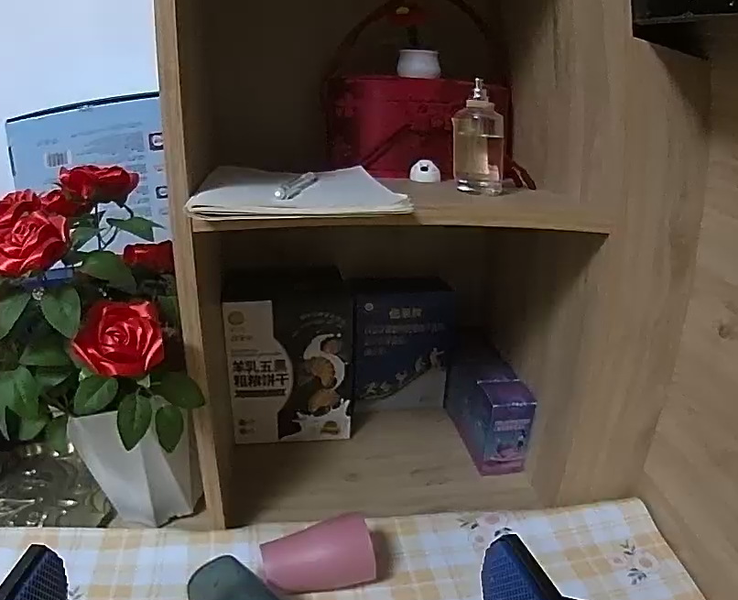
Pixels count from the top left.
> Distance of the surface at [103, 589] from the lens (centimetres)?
roughly 47.8 cm
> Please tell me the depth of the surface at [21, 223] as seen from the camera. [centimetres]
roughly 41.2 cm
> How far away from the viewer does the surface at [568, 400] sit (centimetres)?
roughly 64.5 cm
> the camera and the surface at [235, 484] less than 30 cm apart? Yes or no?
no
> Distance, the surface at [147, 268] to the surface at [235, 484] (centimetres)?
roughly 31.5 cm
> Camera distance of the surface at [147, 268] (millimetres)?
roughly 569 mm
